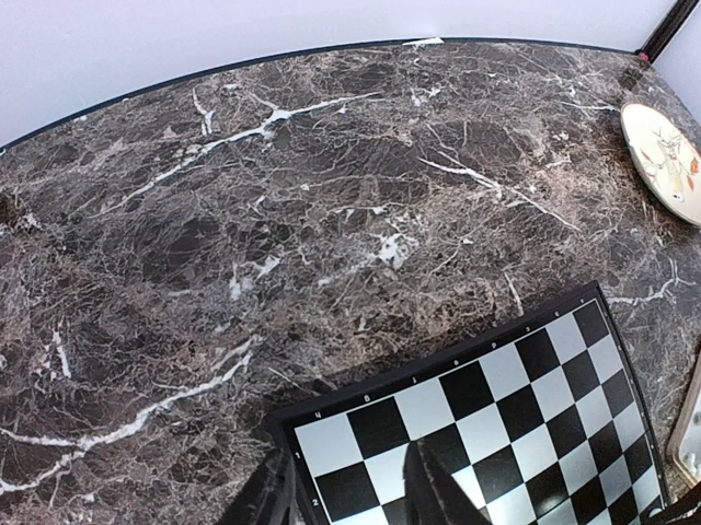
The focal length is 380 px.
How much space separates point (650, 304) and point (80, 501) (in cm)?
51.9

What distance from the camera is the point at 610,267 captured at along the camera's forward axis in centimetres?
29.6

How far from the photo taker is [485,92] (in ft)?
1.203

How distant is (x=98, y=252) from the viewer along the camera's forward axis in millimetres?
258

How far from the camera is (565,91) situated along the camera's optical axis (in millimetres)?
395

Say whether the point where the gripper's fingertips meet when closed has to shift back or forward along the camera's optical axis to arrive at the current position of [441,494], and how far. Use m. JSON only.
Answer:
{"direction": "back", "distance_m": 0.028}

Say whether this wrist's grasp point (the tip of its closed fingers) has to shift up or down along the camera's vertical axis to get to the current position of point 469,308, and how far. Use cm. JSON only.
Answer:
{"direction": "up", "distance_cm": 2.1}

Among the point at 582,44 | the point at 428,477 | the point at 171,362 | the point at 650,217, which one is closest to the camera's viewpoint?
the point at 428,477

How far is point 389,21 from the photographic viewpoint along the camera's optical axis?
0.383 m

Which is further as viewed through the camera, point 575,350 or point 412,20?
point 412,20

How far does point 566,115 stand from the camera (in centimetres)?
37.3

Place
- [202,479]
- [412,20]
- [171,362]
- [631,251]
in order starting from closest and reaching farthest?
[202,479] → [171,362] → [631,251] → [412,20]

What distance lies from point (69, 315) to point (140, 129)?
18.3 centimetres

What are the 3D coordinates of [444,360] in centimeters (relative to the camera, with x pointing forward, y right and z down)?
(23.4, 6.7, 6.3)

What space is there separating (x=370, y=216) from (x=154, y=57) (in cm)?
28.3

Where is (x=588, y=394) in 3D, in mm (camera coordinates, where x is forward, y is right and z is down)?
(231, 188, 99)

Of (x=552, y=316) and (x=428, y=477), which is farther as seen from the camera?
(x=552, y=316)

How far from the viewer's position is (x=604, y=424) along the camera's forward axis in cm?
22.2

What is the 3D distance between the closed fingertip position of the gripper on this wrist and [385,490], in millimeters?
138

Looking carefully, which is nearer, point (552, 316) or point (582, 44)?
point (552, 316)

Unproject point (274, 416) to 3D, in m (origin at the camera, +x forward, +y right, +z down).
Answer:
(0.214, -0.040, 0.092)

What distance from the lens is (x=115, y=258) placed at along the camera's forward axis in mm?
258

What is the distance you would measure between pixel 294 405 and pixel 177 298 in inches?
4.44

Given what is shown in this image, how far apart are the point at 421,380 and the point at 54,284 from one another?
0.950ft

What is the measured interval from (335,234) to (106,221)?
19.1cm

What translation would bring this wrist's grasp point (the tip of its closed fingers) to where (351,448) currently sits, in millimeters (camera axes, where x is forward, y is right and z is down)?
(116, 4, 58)

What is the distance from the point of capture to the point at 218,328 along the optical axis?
0.246 meters
